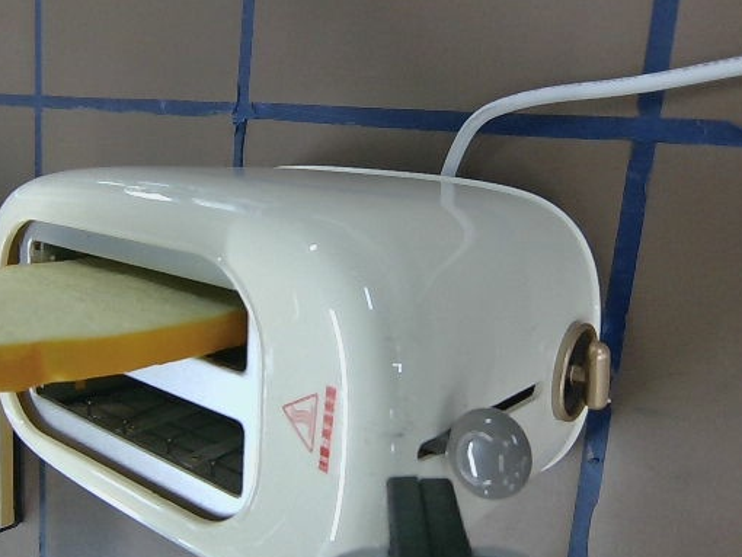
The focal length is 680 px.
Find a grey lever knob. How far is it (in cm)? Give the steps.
Position in the image: (491, 454)
Edges: (489, 409), (489, 496)
Span in pixels = 496 - 409 = 87 px
Real span ≈ 2.2 cm
Depth = focal length * real span / span in pixels = 680 * 2.2 / 87 = 17.2 cm
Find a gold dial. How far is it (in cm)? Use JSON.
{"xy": [587, 371], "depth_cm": 25.8}
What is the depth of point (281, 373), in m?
0.19
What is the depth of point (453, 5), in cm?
32.6
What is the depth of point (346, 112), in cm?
37.0
